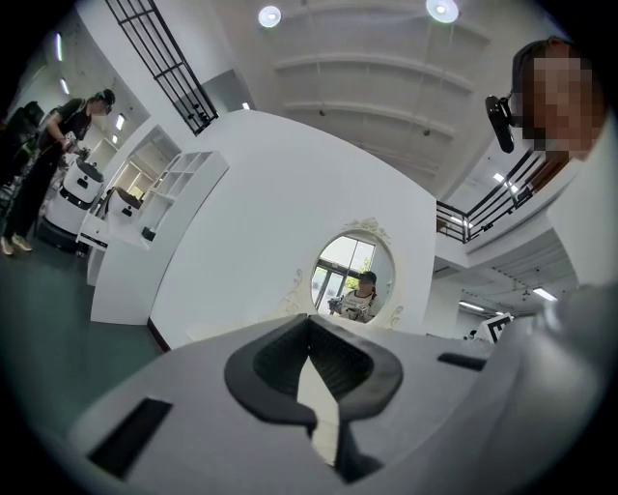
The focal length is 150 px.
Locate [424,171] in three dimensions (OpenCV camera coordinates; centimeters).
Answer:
(395.4, -253.1, 386.9)

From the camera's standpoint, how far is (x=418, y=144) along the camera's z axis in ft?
10.594

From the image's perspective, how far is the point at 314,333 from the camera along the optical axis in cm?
9.7

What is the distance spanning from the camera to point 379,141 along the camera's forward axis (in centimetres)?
381.8

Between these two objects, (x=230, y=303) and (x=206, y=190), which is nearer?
(x=230, y=303)

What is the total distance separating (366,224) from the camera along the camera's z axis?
2.809ft

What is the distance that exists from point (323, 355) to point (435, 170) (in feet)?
20.092

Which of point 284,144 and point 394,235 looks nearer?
point 394,235

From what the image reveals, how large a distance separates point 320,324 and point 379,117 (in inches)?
205.94

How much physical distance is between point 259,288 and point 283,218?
0.514m

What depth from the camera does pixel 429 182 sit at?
13.147ft

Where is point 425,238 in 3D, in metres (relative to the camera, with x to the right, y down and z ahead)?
(0.777, -0.048, 0.815)

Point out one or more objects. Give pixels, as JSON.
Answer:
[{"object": "mirror", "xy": [351, 276]}]

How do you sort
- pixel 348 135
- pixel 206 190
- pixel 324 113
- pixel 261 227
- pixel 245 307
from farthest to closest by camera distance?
pixel 348 135 > pixel 324 113 > pixel 206 190 > pixel 261 227 > pixel 245 307

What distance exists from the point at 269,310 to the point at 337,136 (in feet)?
18.441

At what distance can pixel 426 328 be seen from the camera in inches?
103.71

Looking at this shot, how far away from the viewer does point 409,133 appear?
310.4cm

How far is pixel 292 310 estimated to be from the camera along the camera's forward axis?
75.9cm
